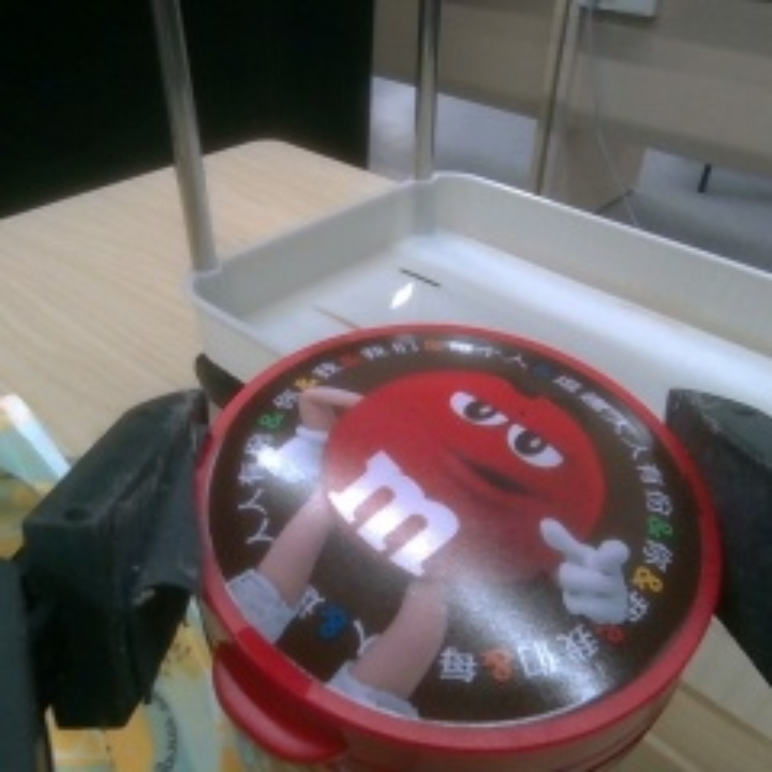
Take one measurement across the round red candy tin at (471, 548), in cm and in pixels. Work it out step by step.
Real size ≈ 5.9 cm
Endpoints: (207, 548), (715, 548)
Size in the image = 715 − 207 = 508 px
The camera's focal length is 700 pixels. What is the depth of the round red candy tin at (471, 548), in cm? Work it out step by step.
Depth = focal length × real size ÷ size in the image = 700 × 5.9 ÷ 508 = 8.1 cm
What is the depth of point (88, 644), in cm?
6.7
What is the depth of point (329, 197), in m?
0.595
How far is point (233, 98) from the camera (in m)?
1.200
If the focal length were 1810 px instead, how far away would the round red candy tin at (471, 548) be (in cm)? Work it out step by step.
Depth = focal length × real size ÷ size in the image = 1810 × 5.9 ÷ 508 = 21.0 cm
